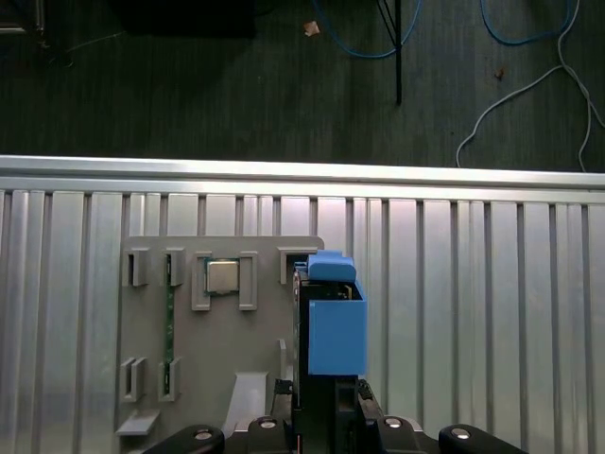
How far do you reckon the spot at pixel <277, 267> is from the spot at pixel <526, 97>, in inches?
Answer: Looks like 52.4 in.
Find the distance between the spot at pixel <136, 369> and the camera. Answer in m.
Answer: Estimated at 0.355 m.
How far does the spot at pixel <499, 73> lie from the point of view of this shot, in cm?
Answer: It's roughly 130.7 cm from the lens.
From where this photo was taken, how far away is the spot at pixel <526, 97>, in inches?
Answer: Estimated at 51.5 in.
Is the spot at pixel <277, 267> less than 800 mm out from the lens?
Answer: Yes
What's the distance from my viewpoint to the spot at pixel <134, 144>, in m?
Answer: It's roughly 1.170 m from the lens.
